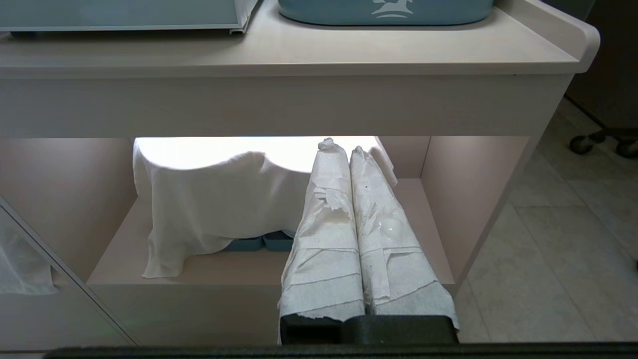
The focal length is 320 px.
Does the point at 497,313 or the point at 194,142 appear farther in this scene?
the point at 497,313

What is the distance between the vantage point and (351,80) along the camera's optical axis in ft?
1.235

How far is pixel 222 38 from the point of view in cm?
42.0

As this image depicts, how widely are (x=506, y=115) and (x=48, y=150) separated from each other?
30.43 inches

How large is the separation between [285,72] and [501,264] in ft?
3.766

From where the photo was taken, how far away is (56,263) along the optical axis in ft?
2.114

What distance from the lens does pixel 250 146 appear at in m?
0.628

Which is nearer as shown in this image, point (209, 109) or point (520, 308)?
point (209, 109)

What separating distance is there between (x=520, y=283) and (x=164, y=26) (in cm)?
127.3

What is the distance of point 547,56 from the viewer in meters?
0.374

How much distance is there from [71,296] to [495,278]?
1250mm

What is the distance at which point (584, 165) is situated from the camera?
1.550 m

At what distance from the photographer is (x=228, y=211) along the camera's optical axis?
664mm

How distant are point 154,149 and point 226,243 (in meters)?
0.248

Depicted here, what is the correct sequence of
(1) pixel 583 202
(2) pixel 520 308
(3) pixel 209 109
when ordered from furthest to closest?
(1) pixel 583 202 → (2) pixel 520 308 → (3) pixel 209 109

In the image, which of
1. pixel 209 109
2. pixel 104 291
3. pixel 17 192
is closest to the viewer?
pixel 209 109

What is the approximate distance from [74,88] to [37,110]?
2.79 inches

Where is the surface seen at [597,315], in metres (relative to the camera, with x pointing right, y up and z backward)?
(0.911, -0.441, -1.060)

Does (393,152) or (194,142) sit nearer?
(194,142)

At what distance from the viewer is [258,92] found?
1.270 feet

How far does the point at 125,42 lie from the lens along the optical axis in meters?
0.411

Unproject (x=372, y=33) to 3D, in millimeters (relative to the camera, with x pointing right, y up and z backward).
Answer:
(70, 199, -433)

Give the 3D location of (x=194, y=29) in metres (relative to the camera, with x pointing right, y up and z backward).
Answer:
(-0.172, 0.208, -0.440)
